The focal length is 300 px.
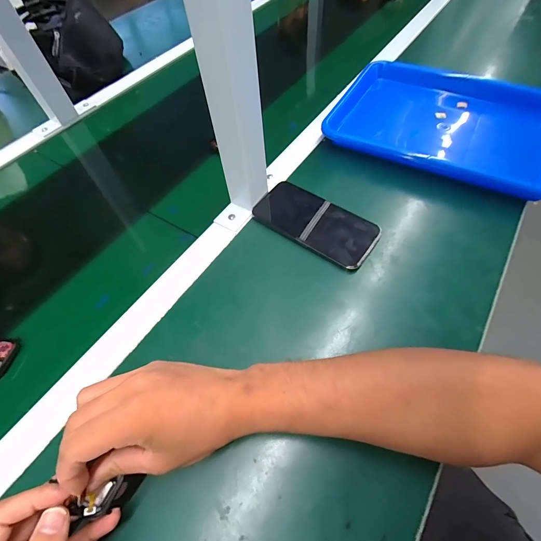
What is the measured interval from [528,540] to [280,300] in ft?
1.438

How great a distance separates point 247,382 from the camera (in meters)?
0.237

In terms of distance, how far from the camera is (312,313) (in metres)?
0.348

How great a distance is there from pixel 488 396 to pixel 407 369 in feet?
0.178

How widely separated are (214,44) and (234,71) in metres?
0.025

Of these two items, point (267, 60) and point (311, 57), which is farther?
point (267, 60)

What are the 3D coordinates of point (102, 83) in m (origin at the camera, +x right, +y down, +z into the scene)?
(-0.340, -0.379, 0.617)

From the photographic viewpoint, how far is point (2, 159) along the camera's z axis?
0.526 metres

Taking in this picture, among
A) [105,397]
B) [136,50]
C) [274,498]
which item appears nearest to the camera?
[105,397]

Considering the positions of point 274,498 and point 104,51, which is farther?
point 104,51

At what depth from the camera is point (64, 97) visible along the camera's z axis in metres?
0.541

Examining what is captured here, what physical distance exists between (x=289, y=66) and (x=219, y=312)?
1.587 m

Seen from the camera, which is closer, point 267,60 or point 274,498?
point 274,498

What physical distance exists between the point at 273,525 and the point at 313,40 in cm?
133.1

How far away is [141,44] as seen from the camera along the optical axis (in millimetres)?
682

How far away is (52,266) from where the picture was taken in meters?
0.902

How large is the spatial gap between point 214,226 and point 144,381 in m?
0.245

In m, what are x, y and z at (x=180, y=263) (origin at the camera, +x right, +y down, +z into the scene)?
(-0.111, -0.009, 0.377)

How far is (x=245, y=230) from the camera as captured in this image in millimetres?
398

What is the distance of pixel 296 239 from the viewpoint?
378 mm

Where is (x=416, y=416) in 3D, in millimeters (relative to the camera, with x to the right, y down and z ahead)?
(105, 105, 220)

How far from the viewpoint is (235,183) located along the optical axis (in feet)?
1.277

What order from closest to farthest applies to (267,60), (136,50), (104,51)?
(104,51) < (136,50) < (267,60)
